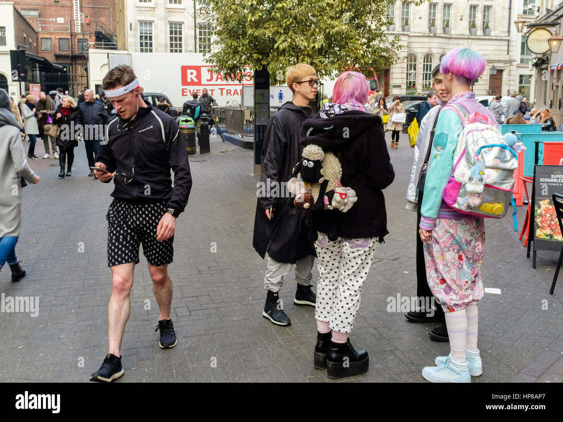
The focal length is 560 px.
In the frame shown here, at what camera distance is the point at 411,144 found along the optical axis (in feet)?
25.2

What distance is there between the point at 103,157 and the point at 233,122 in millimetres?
16421

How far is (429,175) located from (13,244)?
4116 mm

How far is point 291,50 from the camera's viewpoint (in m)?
10.2

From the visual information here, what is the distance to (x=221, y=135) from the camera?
21.9 meters

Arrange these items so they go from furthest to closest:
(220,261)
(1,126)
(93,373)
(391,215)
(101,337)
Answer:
(391,215) → (220,261) → (1,126) → (101,337) → (93,373)

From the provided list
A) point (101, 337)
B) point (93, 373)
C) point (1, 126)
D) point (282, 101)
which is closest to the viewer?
point (93, 373)

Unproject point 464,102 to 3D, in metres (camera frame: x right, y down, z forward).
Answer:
(1.13, -0.67, 3.46)

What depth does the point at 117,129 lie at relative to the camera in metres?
3.93

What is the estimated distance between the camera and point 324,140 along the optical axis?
135 inches

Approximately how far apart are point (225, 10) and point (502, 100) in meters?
19.9

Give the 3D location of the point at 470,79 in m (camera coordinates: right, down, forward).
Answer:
(1.19, -0.83, 3.52)

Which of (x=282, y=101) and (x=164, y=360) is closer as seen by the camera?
(x=164, y=360)

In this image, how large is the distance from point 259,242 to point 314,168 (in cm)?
132

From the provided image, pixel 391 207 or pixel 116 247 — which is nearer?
pixel 116 247

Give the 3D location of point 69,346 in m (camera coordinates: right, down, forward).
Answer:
(-1.60, 1.02, 4.22)

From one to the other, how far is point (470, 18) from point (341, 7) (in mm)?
43008

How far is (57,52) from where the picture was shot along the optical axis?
209ft

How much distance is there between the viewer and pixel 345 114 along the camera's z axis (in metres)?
3.43

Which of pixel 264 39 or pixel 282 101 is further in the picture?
pixel 282 101

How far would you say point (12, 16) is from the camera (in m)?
46.7

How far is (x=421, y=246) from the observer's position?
4.62 meters

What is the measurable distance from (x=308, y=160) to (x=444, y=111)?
897mm
